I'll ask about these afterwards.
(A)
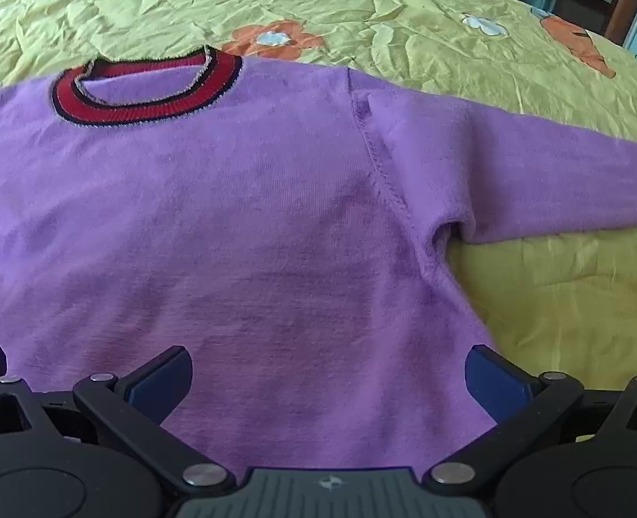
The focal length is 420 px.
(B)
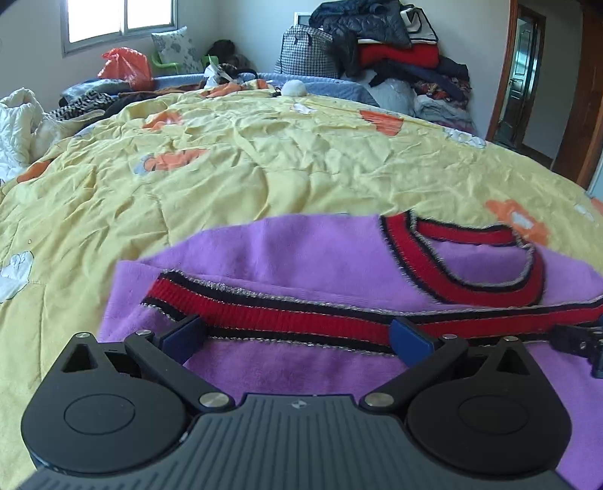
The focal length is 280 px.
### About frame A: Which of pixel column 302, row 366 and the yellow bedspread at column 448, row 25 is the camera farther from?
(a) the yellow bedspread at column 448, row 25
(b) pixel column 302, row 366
a

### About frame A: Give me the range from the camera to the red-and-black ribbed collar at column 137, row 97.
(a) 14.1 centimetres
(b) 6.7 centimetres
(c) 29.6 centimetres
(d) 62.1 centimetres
c

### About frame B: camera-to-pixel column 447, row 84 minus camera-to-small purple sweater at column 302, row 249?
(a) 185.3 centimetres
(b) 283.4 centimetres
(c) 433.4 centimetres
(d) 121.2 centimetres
d

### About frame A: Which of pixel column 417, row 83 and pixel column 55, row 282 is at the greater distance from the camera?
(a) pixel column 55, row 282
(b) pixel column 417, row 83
b

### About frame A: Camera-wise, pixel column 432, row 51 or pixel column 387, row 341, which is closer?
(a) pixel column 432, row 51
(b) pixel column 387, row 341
b

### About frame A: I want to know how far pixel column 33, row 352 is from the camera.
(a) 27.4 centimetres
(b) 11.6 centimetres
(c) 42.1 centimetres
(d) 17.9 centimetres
d

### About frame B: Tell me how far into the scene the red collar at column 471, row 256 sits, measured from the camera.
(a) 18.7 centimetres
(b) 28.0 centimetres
a

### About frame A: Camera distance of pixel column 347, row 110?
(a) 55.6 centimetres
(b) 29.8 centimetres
b

